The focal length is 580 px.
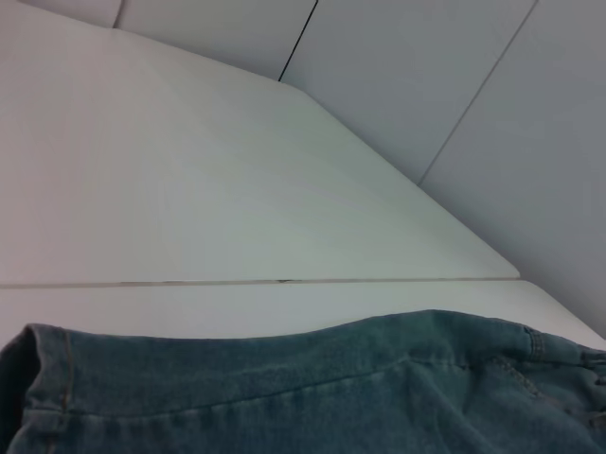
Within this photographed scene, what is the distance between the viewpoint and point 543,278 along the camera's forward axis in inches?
32.91

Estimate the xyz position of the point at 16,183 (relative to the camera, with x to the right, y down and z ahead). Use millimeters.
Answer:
(-197, -33, 411)

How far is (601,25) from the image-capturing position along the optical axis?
2.622 ft

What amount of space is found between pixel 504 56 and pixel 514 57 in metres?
0.017

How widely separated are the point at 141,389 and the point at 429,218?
612 mm

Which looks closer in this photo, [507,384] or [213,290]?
[213,290]

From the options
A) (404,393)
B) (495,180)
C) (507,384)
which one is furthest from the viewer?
(495,180)

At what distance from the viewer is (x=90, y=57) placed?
0.713 meters

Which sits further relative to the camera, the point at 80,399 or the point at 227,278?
the point at 227,278

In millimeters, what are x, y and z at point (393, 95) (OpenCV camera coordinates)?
(170, -240, 1023)

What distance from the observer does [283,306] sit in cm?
44.2

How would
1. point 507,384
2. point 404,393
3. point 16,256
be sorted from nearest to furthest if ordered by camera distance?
point 16,256 < point 404,393 < point 507,384

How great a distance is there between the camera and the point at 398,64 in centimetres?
101.9

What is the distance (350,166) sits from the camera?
860 millimetres

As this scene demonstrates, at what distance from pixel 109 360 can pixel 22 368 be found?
0.039 meters

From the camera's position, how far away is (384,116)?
103.3 centimetres

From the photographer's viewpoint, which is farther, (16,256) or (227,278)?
(227,278)

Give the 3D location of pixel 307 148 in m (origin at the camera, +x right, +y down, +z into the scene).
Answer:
(0.015, -0.117, 0.829)

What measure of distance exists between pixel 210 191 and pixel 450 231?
0.410 metres

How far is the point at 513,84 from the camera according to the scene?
2.885 feet

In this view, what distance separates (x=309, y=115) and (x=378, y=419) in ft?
2.355

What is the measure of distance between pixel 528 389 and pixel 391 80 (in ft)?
2.206

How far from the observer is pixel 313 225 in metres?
0.604
